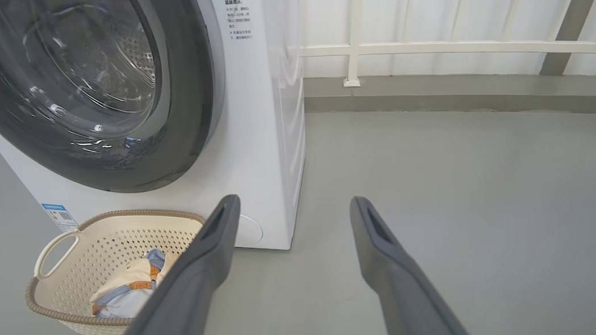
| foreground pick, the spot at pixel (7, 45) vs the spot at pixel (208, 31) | the spot at pixel (208, 31) |
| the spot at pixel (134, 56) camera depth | 42 cm |
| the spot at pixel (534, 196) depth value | 71 cm |
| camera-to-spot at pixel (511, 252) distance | 58 cm |
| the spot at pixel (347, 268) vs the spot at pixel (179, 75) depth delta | 23 cm |
